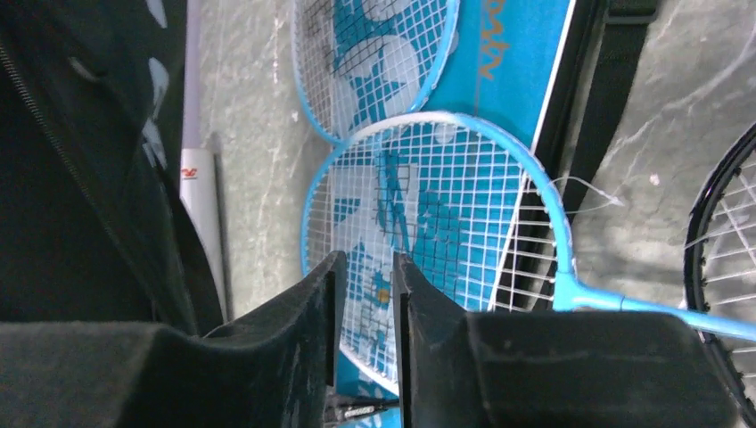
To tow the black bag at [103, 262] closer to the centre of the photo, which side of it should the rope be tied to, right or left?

right

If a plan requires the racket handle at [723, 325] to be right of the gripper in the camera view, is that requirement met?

yes

